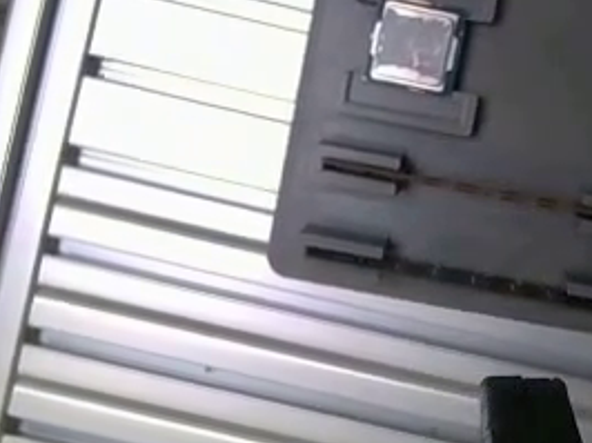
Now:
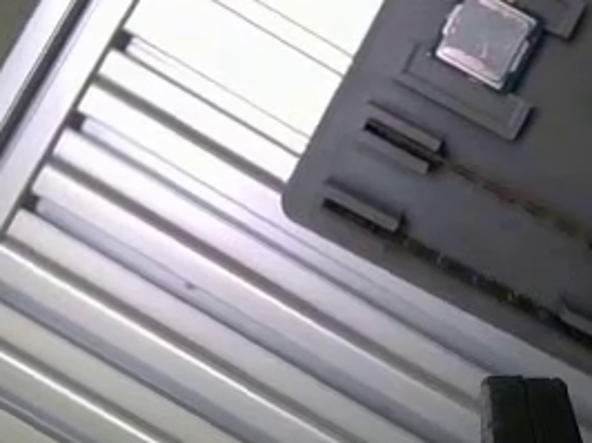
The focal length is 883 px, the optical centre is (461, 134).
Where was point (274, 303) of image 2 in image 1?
[292, 360]
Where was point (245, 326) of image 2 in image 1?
[271, 390]
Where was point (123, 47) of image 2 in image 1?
[75, 161]
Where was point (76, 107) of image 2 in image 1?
[47, 232]
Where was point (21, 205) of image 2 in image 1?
[24, 341]
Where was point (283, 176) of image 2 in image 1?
[263, 237]
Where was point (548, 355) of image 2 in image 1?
[567, 330]
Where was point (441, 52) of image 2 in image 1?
[375, 72]
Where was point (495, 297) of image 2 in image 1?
[500, 290]
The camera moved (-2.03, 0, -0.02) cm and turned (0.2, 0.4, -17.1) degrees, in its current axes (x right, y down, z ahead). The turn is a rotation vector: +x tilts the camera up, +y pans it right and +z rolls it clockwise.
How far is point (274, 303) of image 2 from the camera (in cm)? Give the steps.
In image 1: (292, 360)
Lens distortion: small
Corrected for the turn = (292, 360) rotated by (-0.2, -0.4, 17.1) degrees = (226, 303)
Shift in x = 226 - 274 = -48 px
Pixels from centre = 226 - 461 = -235 px
Depth = (focal length * move right - pixels from centre * move ahead) / shift = (883 * (-2.03) - (-235) * (-0.02)) / (-48) = (-1792.49 - 4.7) / (-48) = -1797.19 / (-48) = 37.4 cm
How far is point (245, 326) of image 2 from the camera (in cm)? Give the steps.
In image 1: (271, 390)
Lens distortion: small
Corrected for the turn = (271, 390) rotated by (-0.2, -0.4, 17.1) degrees = (197, 325)
Shift in x = 197 - 245 = -48 px
Pixels from centre = 197 - 461 = -264 px
Depth = (focal length * move right - pixels from centre * move ahead) / shift = (883 * (-2.03) - (-264) * (-0.02)) / (-48) = (-1792.49 - 5.28) / (-48) = -1797.77 / (-48) = 37.5 cm
